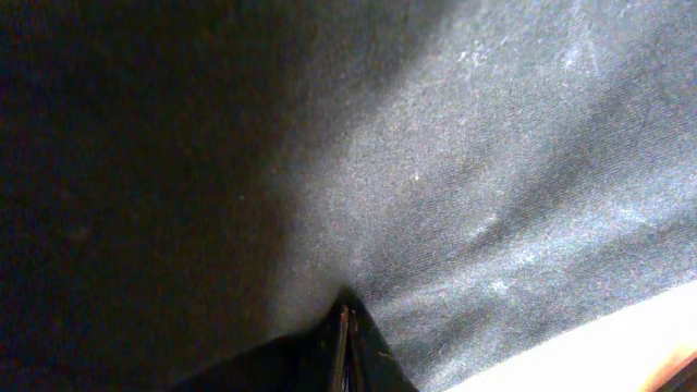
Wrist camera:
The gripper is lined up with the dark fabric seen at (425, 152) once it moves 2.1cm right and 4.1cm up.
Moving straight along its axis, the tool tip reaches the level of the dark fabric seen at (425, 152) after 1.9cm.
